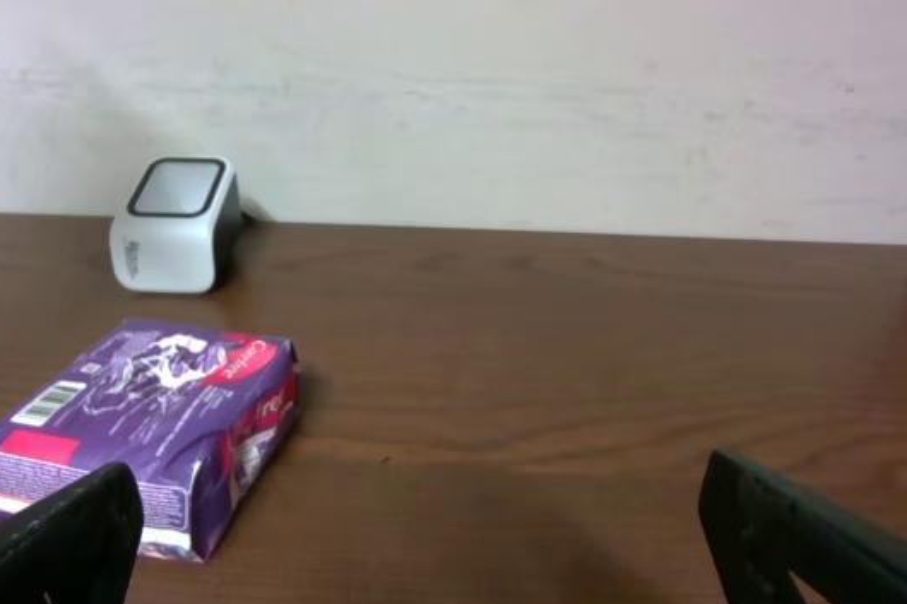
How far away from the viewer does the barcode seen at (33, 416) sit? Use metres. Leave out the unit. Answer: 0.264
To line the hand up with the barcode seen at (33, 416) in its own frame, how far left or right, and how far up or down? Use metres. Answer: 0.182 left, 0.087 down
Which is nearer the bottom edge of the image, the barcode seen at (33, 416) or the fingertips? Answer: the fingertips
